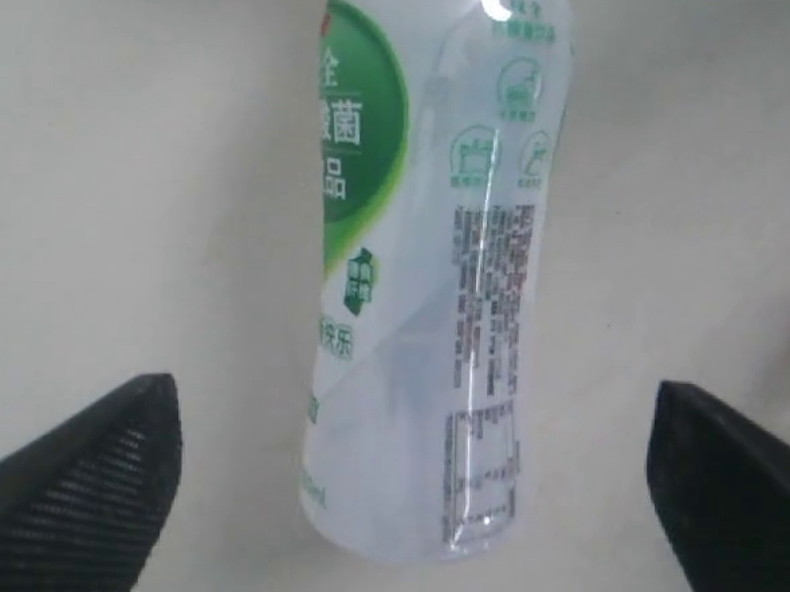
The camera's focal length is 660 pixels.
Is the green-label bottle inside 6 cm of the manipulator's finger tips?

Yes.

